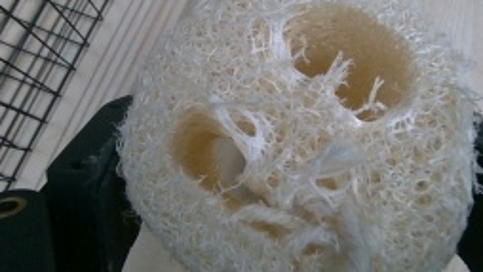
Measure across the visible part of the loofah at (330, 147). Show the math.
True span ≈ 6.0 cm
Opposite edges: (141, 77), (473, 201)
Span in the image = √((473 − 141)² + (201 − 77)²) = 354 px
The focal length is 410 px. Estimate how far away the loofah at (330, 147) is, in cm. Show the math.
Distance = focal length × true span / span in the image = 410 × 6.0 / 354 = 6.9 cm
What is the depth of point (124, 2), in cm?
19.7
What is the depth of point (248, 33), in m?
0.073
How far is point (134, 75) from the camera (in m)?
0.189
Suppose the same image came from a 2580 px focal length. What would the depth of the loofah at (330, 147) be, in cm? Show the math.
Distance = focal length × true span / span in the image = 2580 × 6.0 / 354 = 43.7 cm
